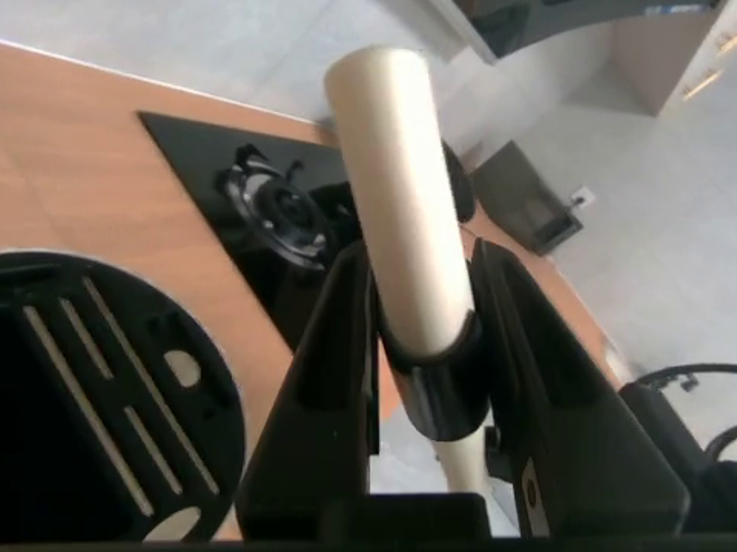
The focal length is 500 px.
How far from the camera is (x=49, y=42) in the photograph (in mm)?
518

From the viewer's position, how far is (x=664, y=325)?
5.205ft

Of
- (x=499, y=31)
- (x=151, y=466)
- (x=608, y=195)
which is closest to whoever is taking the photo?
(x=151, y=466)

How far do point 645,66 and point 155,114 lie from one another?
132.1 cm

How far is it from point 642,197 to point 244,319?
4.938ft

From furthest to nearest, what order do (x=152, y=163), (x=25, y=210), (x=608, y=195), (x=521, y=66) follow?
(x=608, y=195) → (x=521, y=66) → (x=152, y=163) → (x=25, y=210)

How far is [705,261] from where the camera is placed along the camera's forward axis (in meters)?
1.520

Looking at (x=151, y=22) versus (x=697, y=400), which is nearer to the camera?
(x=151, y=22)

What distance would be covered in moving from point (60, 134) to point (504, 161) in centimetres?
127.8

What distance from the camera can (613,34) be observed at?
1.358 metres

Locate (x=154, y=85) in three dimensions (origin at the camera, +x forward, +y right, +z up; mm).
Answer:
(633, -267, 238)

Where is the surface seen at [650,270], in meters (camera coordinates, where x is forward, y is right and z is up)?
(1.596, 0.928, 0.018)

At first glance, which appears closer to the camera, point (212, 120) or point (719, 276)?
point (212, 120)

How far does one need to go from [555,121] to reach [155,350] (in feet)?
5.710

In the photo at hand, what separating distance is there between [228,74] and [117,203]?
11.53 inches

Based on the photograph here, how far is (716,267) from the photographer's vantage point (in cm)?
150.6

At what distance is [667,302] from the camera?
5.178ft

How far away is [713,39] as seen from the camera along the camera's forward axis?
98.0 cm

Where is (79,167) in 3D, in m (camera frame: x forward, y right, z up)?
(0.483, -0.275, 0.103)

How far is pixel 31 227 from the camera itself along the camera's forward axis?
0.410 m

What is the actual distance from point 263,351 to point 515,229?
3.868 ft

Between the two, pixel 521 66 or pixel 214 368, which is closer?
pixel 214 368

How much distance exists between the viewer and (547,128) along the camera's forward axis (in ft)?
5.597
